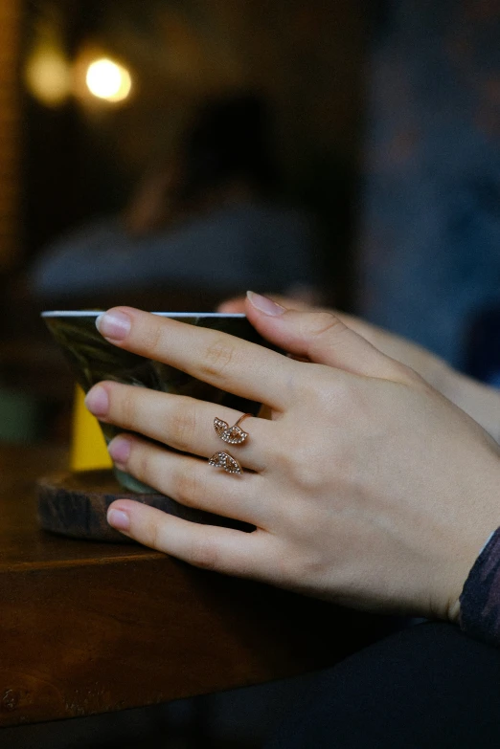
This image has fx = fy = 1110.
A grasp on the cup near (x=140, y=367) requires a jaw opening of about 8.5 centimeters.
